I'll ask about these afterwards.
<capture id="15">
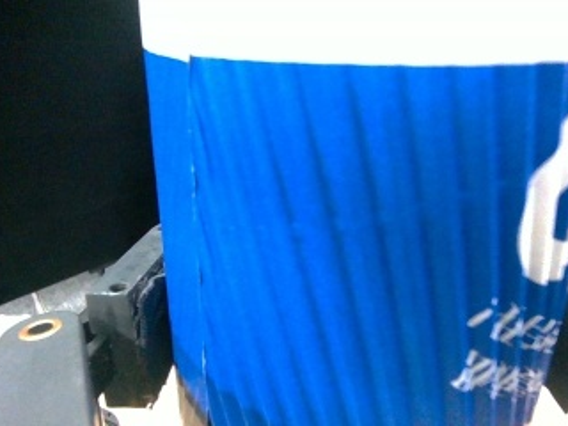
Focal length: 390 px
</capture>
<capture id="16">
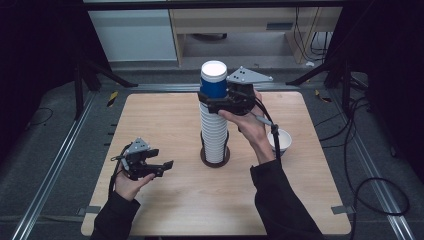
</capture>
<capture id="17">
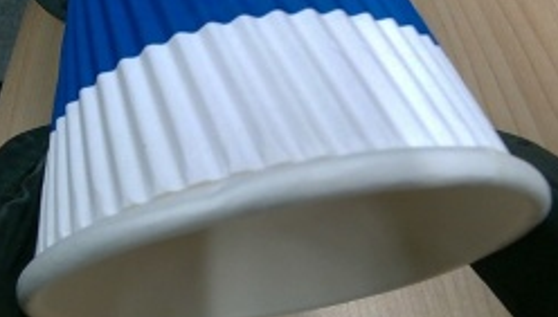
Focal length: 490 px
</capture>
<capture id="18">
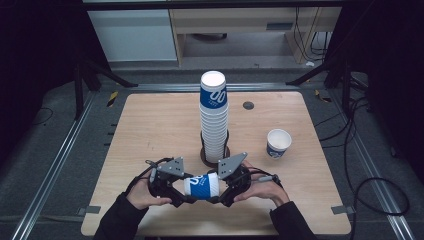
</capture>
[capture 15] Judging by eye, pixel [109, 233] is 1.42 metres from the camera.
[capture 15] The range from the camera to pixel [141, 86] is 1.25 metres.
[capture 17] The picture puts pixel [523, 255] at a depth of 0.08 metres.
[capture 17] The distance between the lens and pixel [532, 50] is 0.25 metres.
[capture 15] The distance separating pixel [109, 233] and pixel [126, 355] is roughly 1.47 metres.
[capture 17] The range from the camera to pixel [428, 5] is 0.26 metres.
